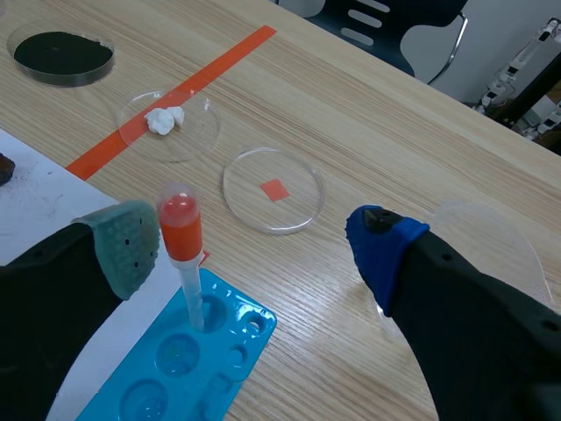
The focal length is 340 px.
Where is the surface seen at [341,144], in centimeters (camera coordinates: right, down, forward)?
(5.9, -6.9, 36.7)

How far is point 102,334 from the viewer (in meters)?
0.213

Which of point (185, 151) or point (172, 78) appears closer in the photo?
point (185, 151)

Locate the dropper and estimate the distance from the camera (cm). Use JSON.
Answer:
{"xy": [186, 267], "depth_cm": 11.8}

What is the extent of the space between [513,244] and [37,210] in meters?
0.430

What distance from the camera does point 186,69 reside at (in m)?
0.370

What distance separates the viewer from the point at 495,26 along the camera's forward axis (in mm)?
1432

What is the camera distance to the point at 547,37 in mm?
1324

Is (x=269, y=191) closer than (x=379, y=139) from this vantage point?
Yes

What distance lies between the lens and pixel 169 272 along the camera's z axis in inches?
9.69

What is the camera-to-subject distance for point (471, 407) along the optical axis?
0.249 ft

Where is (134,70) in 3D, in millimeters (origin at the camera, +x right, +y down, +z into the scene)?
(-156, -142, 349)

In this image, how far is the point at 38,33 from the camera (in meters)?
0.340

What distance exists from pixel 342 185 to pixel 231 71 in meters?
0.184

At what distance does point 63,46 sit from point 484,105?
174.2 cm

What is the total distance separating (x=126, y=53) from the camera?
0.361 m

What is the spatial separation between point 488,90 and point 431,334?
1799 millimetres
